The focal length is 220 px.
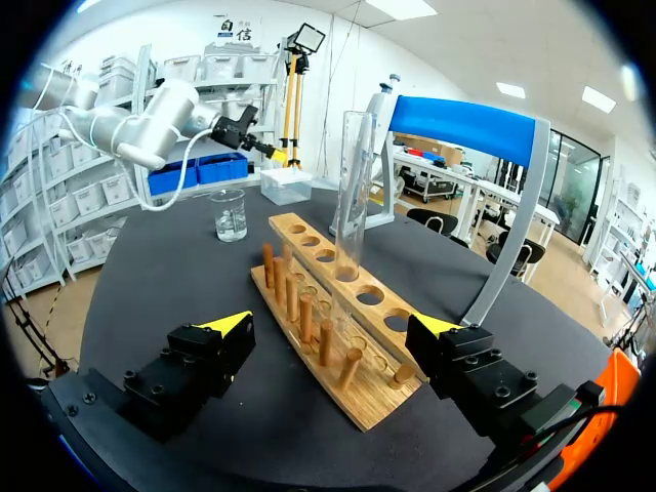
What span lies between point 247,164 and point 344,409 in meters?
1.896

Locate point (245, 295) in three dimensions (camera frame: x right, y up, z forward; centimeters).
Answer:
(-11.2, -7.3, 25.8)

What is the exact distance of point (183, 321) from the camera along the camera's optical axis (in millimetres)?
201

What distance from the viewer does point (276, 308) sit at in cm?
22.7

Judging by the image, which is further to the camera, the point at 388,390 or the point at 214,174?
the point at 214,174

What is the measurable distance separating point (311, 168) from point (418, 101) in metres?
2.477

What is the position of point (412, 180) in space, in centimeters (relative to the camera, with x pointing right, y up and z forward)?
(121.6, 88.5, 304.9)

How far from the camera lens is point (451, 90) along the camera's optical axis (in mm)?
3513

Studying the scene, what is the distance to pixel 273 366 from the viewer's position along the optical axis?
0.583 feet

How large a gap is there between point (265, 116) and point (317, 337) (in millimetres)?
2172

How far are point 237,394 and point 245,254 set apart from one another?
23.1 cm

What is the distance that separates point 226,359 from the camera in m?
0.077

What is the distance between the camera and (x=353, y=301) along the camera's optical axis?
15.2cm

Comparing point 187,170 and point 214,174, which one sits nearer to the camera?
point 187,170

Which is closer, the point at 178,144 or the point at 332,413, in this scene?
the point at 332,413

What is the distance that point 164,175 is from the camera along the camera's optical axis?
1.180m

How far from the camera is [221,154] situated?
1876 millimetres

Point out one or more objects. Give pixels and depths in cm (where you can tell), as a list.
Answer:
- rack (326, 319)
- tube (354, 189): 14.0 cm
